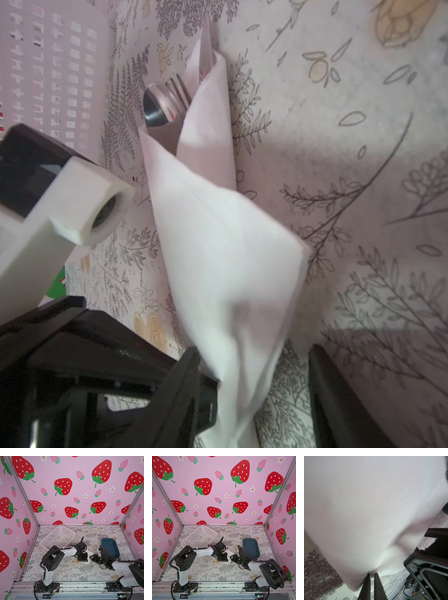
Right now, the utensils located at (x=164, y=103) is 12.8 cm from the gripper tips.
